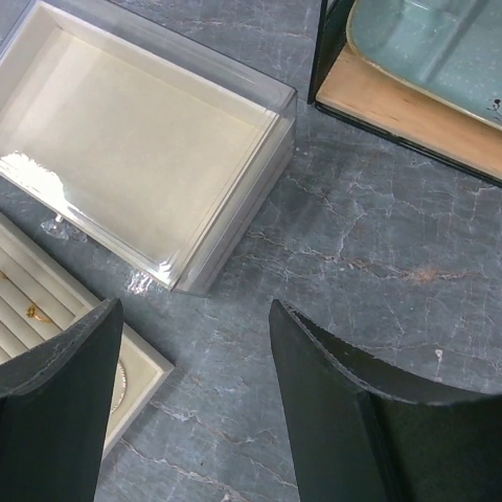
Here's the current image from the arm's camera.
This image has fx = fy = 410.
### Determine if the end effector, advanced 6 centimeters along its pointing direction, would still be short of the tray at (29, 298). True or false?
True.

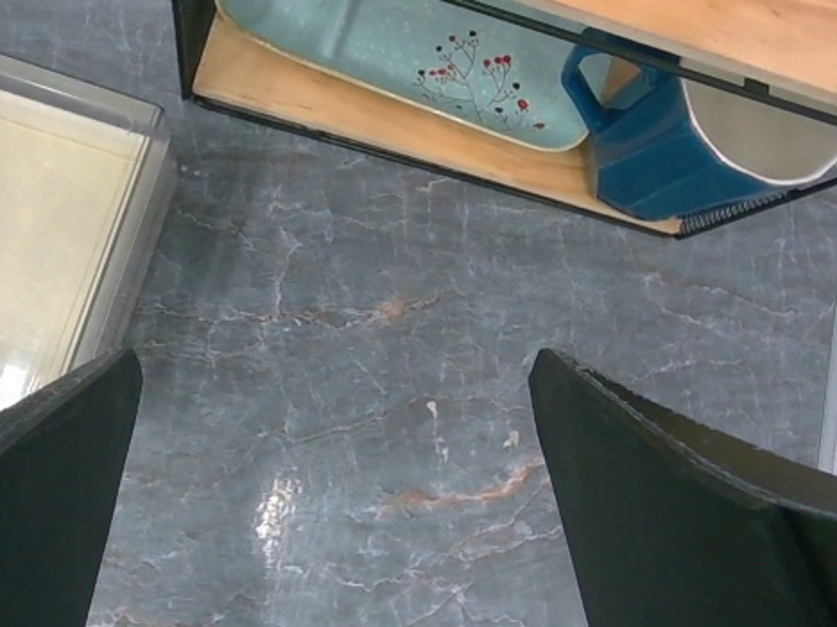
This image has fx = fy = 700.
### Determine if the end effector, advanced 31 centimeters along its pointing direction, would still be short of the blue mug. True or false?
False.

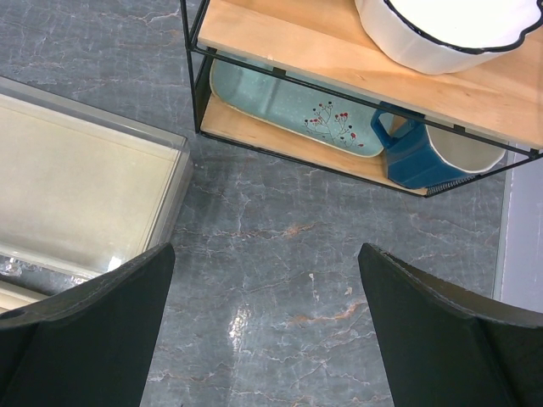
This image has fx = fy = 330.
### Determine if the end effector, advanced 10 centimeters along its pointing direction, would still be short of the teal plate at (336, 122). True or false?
True.

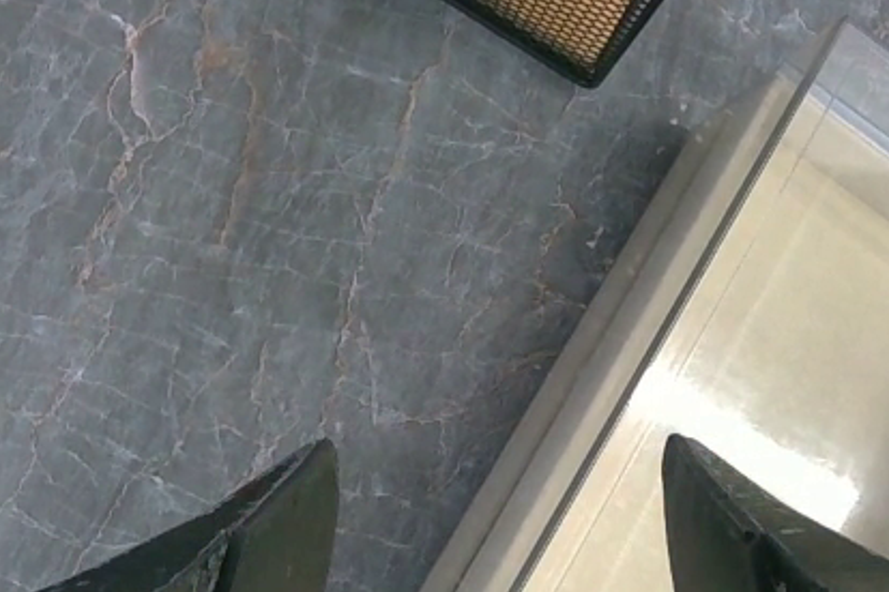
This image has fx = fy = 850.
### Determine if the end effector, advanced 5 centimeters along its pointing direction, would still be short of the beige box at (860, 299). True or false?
True.

